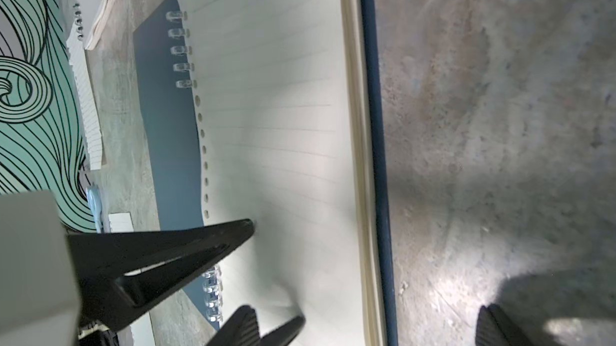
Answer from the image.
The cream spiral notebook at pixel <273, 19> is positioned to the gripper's left.
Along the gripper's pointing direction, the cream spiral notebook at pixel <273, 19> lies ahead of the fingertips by 0.097 meters.
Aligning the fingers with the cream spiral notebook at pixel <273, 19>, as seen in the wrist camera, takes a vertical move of 0.063 meters up.
